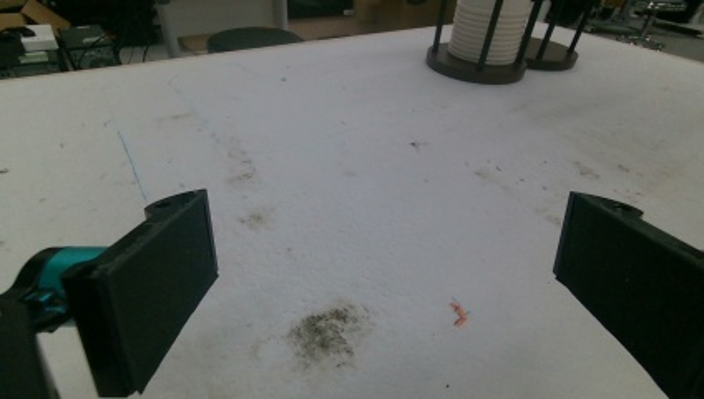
### Tell me which of the surface at (32, 150) and the cups at (492, 29) sits nearer to the lens.
The surface at (32, 150)

### So how much further back is the surface at (48, 88) than the surface at (482, 381), then? Answer in inches. No need to be exact.
About 7 inches

### Tell me how far into the scene the surface at (633, 333) sits, measured from the camera. Answer in inches. No need to be exact.
About 3 inches

### Does the gap between the lens and the surface at (533, 155) exceed 19 inches? Return a boolean.
False

